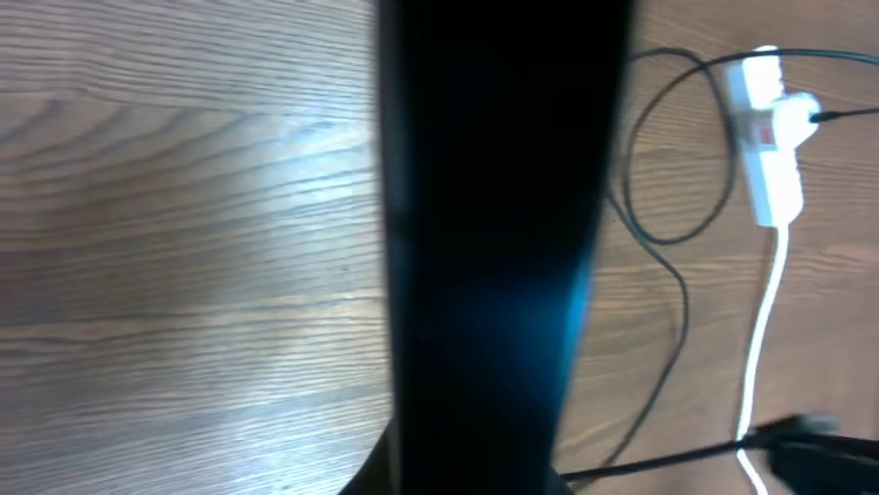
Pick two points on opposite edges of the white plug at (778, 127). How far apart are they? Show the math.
Real span: about 19.3 cm
Opposite edges: (766, 57), (795, 218)
Span in the image = sqrt((795 - 766)^2 + (218 - 57)^2) = 164 px
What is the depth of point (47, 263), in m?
0.24
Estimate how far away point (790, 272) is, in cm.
59.5
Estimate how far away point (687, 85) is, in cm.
46.0
